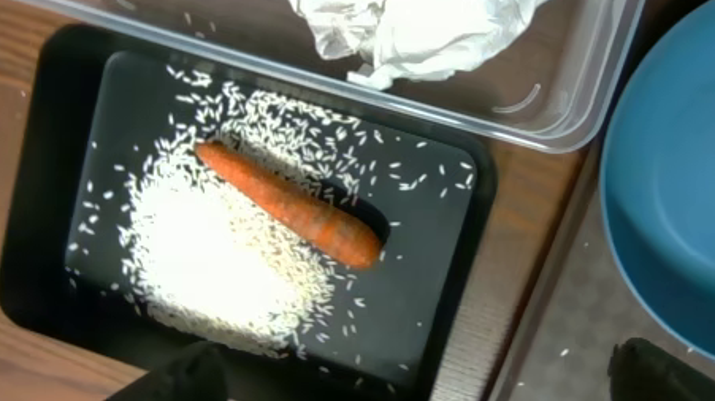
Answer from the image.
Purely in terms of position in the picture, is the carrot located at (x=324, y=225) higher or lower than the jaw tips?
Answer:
higher
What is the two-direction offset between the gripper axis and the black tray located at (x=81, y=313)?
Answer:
222 mm to the left and 154 mm down
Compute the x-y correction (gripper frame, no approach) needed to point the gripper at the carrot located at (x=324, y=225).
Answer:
52 mm to the left and 81 mm down
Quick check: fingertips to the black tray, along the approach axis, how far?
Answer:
197 mm
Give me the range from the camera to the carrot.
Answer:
300 mm
